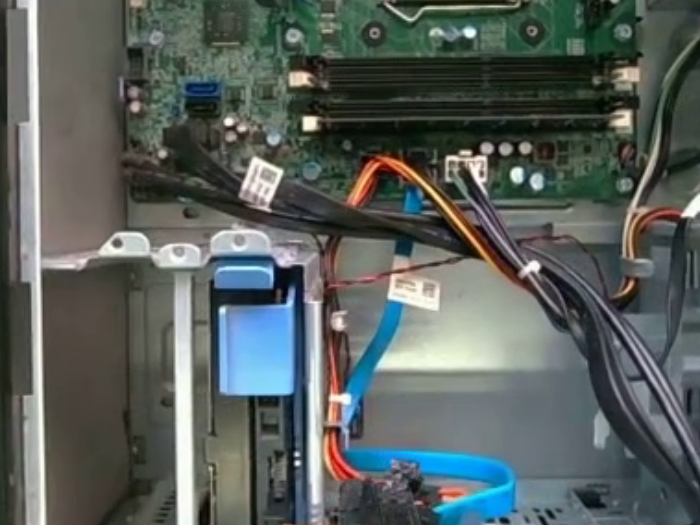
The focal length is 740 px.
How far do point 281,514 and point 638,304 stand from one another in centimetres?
20.0

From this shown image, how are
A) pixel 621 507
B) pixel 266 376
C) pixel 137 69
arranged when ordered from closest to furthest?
1. pixel 266 376
2. pixel 137 69
3. pixel 621 507

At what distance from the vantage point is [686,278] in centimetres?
29.7

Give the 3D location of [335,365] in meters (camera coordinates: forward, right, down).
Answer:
(0.296, -0.006, 0.041)

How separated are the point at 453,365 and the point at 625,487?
0.103 metres

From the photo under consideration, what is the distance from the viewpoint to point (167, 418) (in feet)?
1.217

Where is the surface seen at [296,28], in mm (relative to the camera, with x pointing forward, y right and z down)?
(344, -26, -112)

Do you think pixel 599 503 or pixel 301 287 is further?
pixel 599 503

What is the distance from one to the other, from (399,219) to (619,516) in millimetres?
182

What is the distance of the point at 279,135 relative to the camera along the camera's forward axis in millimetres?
339

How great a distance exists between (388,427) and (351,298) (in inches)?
2.69

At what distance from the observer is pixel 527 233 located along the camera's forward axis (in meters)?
0.358

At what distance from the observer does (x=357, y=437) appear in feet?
1.168

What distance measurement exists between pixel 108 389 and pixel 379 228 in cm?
14.5

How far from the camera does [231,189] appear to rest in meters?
0.287

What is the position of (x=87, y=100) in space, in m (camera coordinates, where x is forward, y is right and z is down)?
(0.298, -0.109, -0.067)

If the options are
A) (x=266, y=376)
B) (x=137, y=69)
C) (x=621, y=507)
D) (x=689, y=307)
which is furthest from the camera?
(x=621, y=507)

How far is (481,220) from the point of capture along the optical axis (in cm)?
30.1

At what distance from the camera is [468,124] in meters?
0.336

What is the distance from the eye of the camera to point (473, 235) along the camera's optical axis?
297 mm

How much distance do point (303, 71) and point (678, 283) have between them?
18.2cm

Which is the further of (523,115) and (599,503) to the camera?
(599,503)
